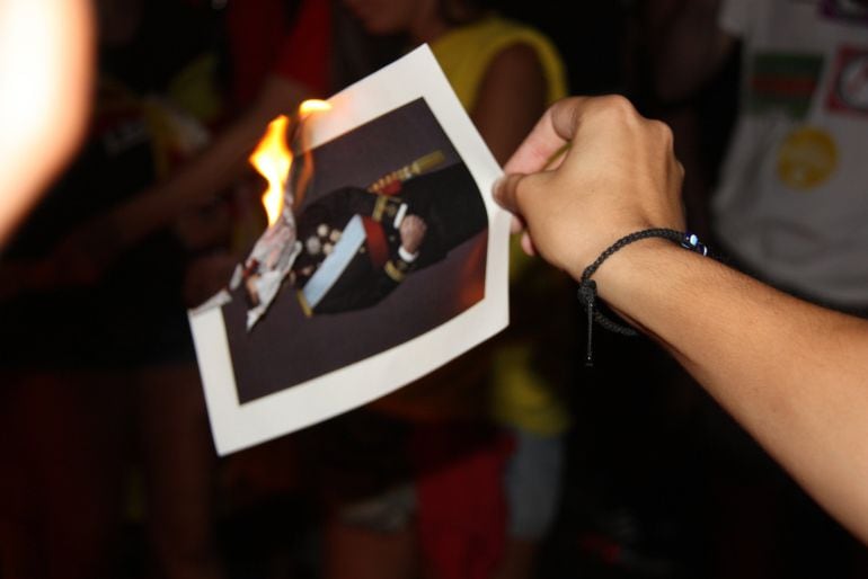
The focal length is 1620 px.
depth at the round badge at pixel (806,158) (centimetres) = 186
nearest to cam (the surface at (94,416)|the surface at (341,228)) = surface at (341,228)
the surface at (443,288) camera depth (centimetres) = 128
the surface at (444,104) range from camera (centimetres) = 128
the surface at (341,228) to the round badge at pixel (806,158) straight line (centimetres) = 77
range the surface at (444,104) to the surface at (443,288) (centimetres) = 15
